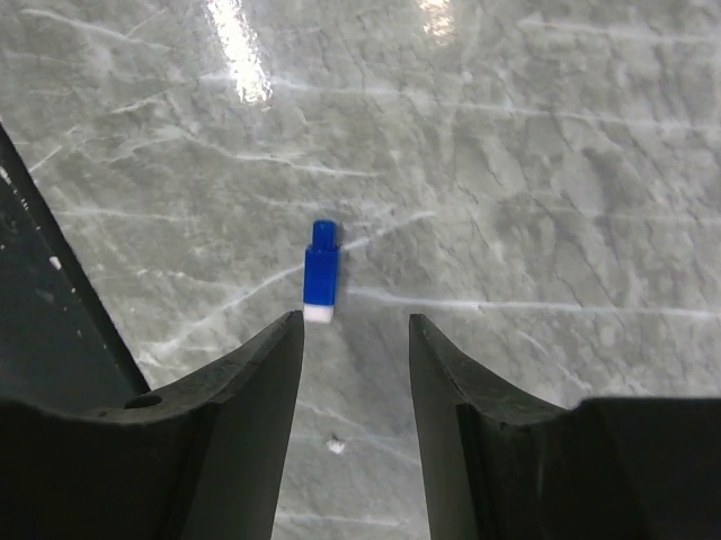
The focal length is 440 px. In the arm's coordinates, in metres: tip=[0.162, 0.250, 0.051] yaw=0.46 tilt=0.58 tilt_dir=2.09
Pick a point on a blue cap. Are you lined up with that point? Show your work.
Blue cap: pixel (321, 253)
Spot straight below the gripper: (361, 284)
Error right in the picture: about -0.014 m
Error up in the picture: about 0.016 m
Picture right, in the arm's axes = (cos(yaw), sin(yaw)) = (cos(0.46), sin(0.46)) = (0.896, 0.444)
Picture up, in the arm's axes = (-sin(yaw), cos(yaw)) = (-0.444, 0.896)
Move = error right * picture right + error up * picture up = -0.014 * (0.896, 0.444) + 0.016 * (-0.444, 0.896) = (-0.020, 0.008) m
Target = tip + move = (0.162, 0.250) + (-0.020, 0.008) = (0.142, 0.258) m
Length of the move = sqrt((-0.020)^2 + 0.008^2) = 0.022 m
Lined up (within 0.02 m)? 0.022 >= 0.02, so no
